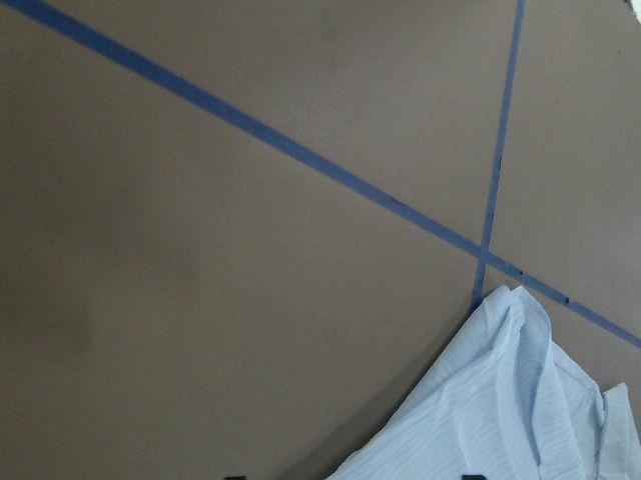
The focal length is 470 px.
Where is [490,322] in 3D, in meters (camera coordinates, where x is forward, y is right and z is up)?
(0.332, 0.121, -0.057)

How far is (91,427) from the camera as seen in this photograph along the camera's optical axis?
0.198 metres

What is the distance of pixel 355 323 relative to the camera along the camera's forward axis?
0.928 feet

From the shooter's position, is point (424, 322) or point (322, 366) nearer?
point (322, 366)

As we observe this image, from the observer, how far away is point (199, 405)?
225 millimetres

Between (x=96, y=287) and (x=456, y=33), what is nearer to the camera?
(x=96, y=287)

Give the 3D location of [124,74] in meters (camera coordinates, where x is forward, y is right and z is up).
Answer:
(0.219, -0.092, 0.079)

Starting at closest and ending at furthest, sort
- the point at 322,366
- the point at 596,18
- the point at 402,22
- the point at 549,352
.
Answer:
the point at 322,366, the point at 402,22, the point at 549,352, the point at 596,18

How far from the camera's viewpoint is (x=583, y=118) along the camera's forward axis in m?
0.470

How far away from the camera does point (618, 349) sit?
46.2 centimetres

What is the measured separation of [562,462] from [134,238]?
356 millimetres

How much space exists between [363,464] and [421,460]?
0.047m

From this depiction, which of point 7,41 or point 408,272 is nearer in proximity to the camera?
point 7,41

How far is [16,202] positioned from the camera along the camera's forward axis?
0.190 m

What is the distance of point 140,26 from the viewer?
0.225 meters

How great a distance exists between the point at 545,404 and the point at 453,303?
11.2cm

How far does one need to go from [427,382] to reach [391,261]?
82 millimetres

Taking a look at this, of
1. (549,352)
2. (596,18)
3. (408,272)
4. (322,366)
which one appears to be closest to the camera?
(322,366)

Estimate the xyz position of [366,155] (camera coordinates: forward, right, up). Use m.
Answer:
(0.298, 0.029, 0.056)

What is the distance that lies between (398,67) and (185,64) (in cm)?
15.4

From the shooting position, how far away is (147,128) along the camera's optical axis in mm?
222

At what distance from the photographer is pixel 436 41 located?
35.1 centimetres
